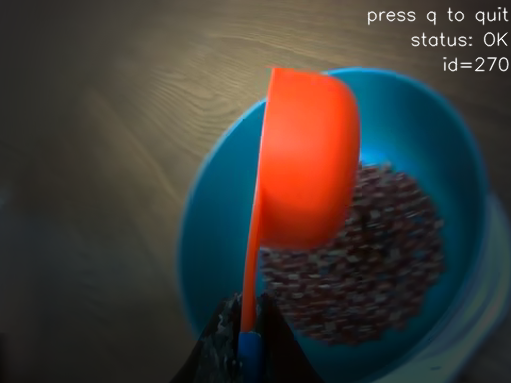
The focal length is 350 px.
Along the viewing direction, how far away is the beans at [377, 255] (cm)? 19.5 cm
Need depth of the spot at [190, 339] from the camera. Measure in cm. 31.0 cm
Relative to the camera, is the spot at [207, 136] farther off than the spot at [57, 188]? no
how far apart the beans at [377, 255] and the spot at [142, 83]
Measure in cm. 55.2 cm
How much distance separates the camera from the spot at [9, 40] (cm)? 69.7 cm
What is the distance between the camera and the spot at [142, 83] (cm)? 61.8 cm
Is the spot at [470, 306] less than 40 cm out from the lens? yes
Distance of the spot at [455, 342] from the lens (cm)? 17.6 cm
